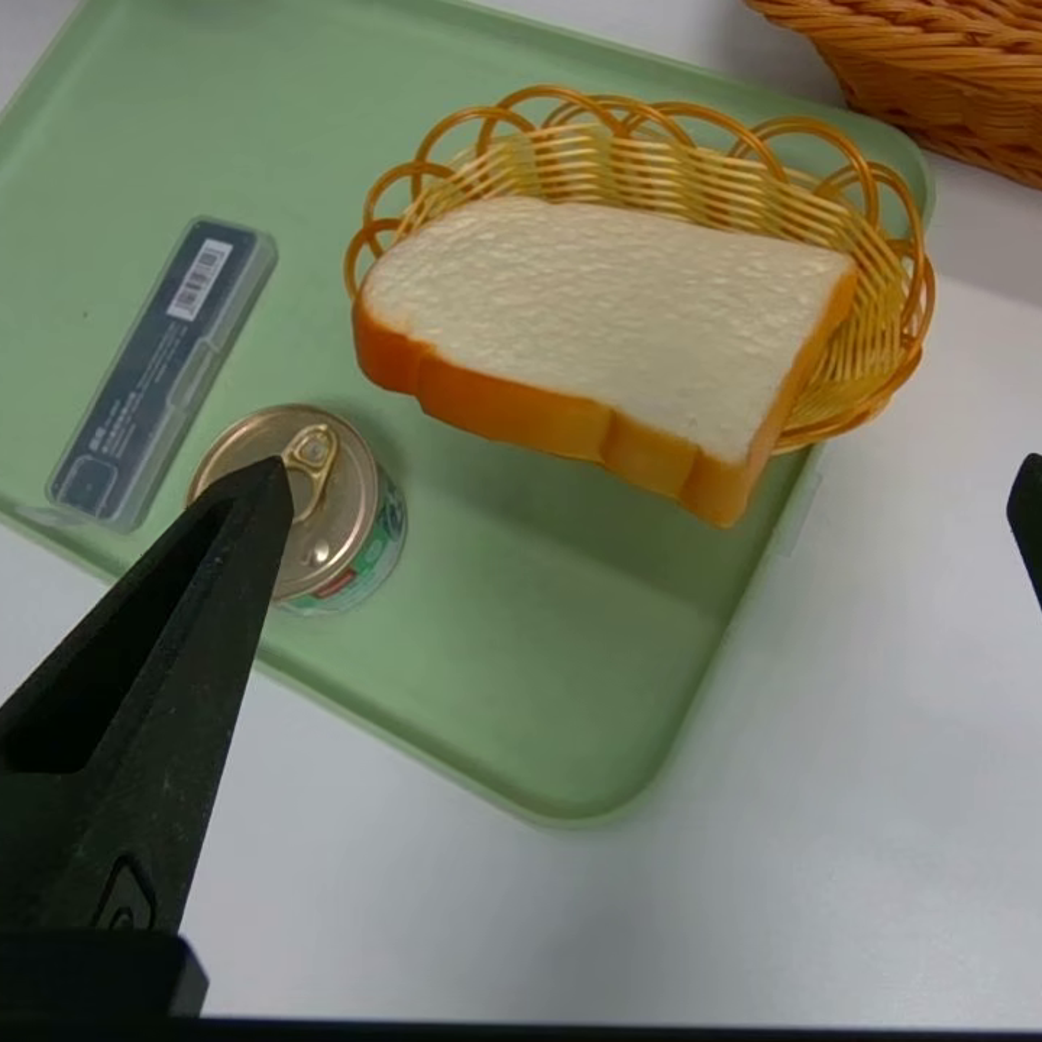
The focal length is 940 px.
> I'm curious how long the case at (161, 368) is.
12.8 cm
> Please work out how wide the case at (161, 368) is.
3.7 cm
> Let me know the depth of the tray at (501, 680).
30.7 cm
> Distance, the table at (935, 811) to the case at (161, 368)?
30.5 cm
